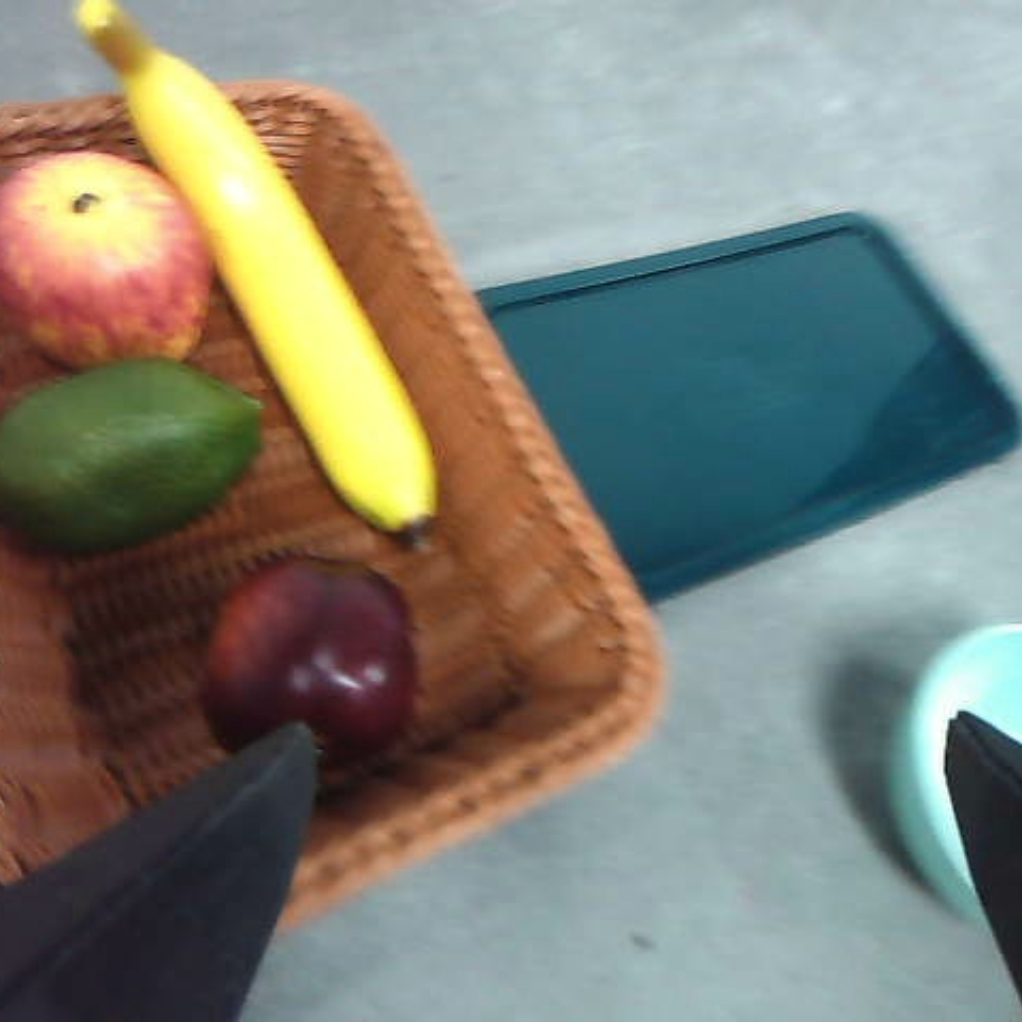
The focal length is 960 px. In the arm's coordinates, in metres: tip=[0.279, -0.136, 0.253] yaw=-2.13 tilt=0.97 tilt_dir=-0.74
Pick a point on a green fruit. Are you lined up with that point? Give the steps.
Green fruit: at (118, 450)
Spot straight below the gripper: (460, 994)
Error right in the picture ≈ -0.126 m
Error up in the picture ≈ 0.141 m
Picture right, in the arm's axes = (cos(yaw), sin(yaw)) = (cos(-2.13), sin(-2.13)) = (-0.531, -0.848)
Picture up, in the arm's axes = (-sin(yaw), cos(yaw)) = (0.848, -0.531)
Move = error right * picture right + error up * picture up = -0.126 * (-0.531, -0.848) + 0.141 * (0.848, -0.531) = (0.186, 0.032) m
New position = tip + move = (0.279, -0.136) + (0.186, 0.032) = (0.465, -0.104) m
Distance to move = sqrt(0.186^2 + 0.032^2) = 0.189 m
Lined up (within 0.02 m)? 0.189 >= 0.02, so no
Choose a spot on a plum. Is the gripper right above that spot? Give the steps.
Plum: at (314, 652)
Spot straight below the gripper: (460, 994)
Error right in the picture ≈ -0.057 m
Error up in the picture ≈ 0.080 m
Picture right, in the arm's axes = (cos(yaw), sin(yaw)) = (cos(-2.13), sin(-2.13)) = (-0.531, -0.848)
Picture up, in the arm's axes = (-sin(yaw), cos(yaw)) = (0.848, -0.531)
Move = error right * picture right + error up * picture up = -0.057 * (-0.531, -0.848) + 0.080 * (0.848, -0.531) = (0.098, 0.006) m
New position = tip + move = (0.279, -0.136) + (0.098, 0.006) = (0.377, -0.130) m
Distance to move = sqrt(0.098^2 + 0.006^2) = 0.098 m
Lined up (within 0.02 m)? 0.098 >= 0.02, so no
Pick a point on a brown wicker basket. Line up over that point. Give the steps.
Brown wicker basket: at (552, 575)
Spot straight below the gripper: (460, 994)
Error right in the picture ≈ 0.015 m
Error up in the picture ≈ 0.124 m
Picture right, in the arm's axes = (cos(yaw), sin(yaw)) = (cos(-2.13), sin(-2.13)) = (-0.531, -0.848)
Picture up, in the arm's axes = (-sin(yaw), cos(yaw)) = (0.848, -0.531)
Move = error right * picture right + error up * picture up = 0.015 * (-0.531, -0.848) + 0.124 * (0.848, -0.531) = (0.097, -0.079) m
New position = tip + move = (0.279, -0.136) + (0.097, -0.079) = (0.376, -0.215) m
Distance to move = sqrt(0.097^2 + (-0.079)^2) = 0.125 m
Lined up already (within 0.02 m)? 0.125 >= 0.02, so no
